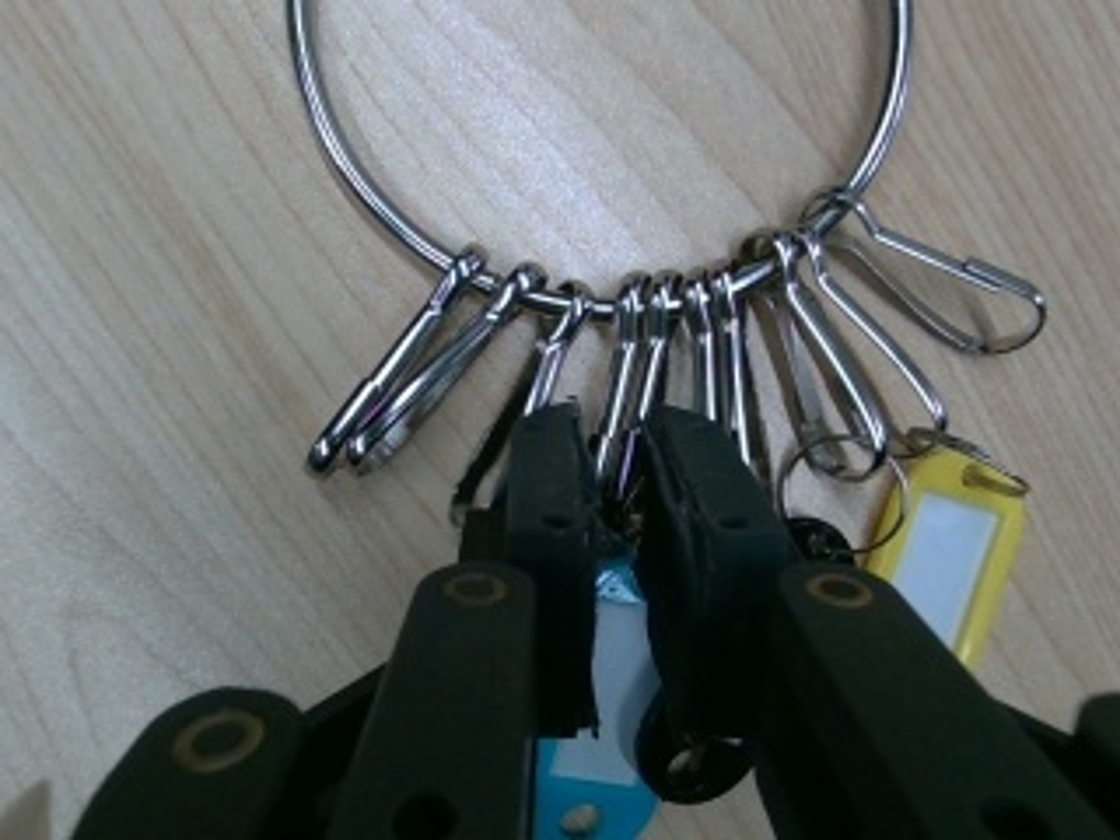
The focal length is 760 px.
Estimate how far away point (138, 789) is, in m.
0.052
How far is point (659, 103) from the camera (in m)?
0.112
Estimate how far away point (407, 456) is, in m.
0.112
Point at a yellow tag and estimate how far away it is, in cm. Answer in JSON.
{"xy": [946, 561], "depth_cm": 11.7}
